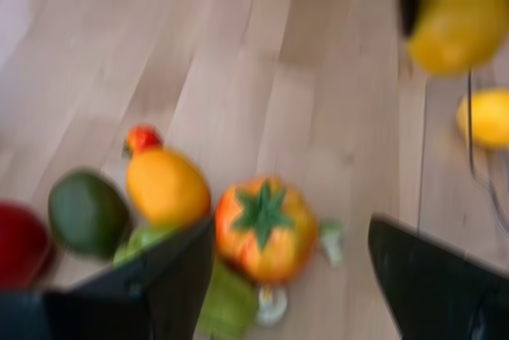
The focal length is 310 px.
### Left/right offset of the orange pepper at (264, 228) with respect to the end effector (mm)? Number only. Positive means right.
-12

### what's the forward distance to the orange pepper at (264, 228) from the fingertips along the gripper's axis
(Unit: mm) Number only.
92

